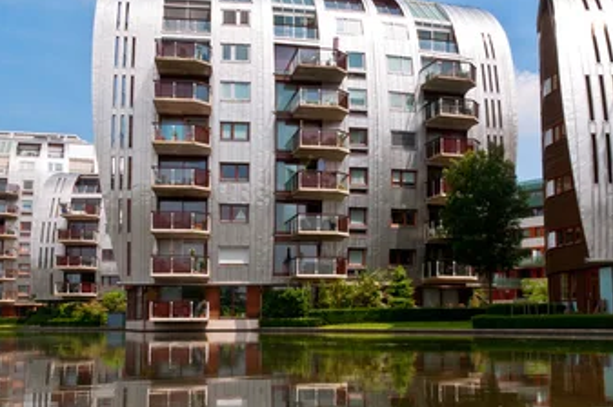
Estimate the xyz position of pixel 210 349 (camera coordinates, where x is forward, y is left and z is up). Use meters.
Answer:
(31.44, 3.74, -5.71)

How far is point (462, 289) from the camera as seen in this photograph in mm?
56737

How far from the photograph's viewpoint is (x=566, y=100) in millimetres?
40115

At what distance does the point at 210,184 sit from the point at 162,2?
12.9 metres

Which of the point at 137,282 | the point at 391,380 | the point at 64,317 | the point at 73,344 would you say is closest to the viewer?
the point at 391,380

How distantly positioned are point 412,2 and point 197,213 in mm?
23906

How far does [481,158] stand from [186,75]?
2067 cm

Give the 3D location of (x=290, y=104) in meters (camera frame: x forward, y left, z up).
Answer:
(54.97, 1.09, 6.75)

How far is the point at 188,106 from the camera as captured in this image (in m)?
52.6

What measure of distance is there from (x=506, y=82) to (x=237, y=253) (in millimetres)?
24044

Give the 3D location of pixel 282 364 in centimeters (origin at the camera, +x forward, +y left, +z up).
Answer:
(2159, 63, -433)

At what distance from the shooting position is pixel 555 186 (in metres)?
43.9

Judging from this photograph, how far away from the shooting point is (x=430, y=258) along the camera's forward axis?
5548 cm

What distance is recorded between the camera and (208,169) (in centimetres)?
5330

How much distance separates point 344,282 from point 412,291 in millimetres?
4382

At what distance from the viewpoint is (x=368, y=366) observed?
20.1 metres

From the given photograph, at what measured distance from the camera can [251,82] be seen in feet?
179

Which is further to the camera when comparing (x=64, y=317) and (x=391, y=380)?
(x=64, y=317)

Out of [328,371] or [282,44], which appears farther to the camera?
[282,44]

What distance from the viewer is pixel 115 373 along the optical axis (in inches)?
779

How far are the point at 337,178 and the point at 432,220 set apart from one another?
26.0 feet

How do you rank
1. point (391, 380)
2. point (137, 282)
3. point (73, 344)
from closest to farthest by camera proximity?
point (391, 380), point (73, 344), point (137, 282)

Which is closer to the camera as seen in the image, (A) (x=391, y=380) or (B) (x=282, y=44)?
(A) (x=391, y=380)
